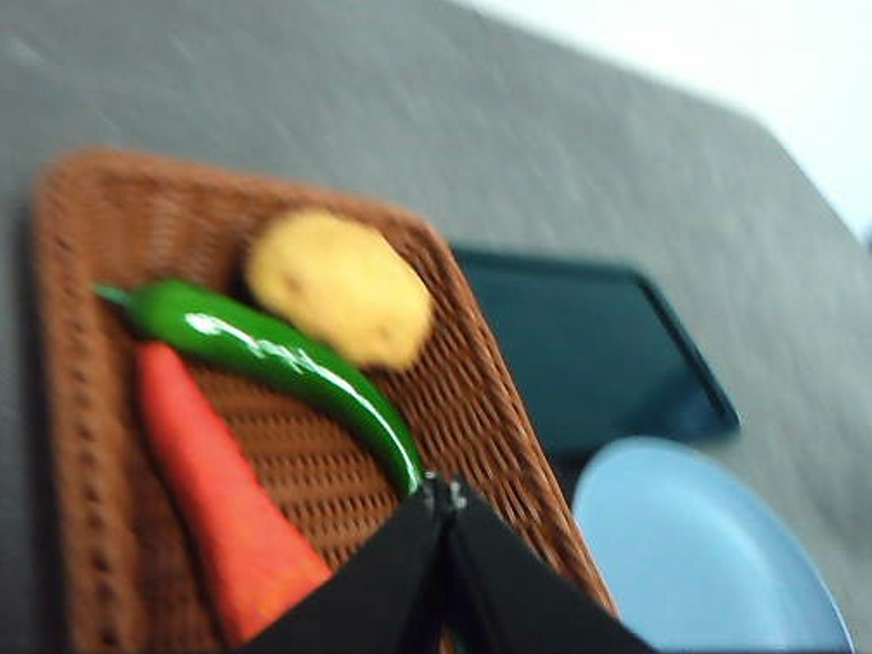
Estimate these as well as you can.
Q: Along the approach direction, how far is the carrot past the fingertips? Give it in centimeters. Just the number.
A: 12.8
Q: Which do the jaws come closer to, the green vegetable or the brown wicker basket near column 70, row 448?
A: brown wicker basket
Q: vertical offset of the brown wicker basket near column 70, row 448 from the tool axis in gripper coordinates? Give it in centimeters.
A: down by 4.2
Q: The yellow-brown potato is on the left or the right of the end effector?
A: left
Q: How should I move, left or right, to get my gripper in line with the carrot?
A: left
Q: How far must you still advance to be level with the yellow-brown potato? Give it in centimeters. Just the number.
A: 21.3
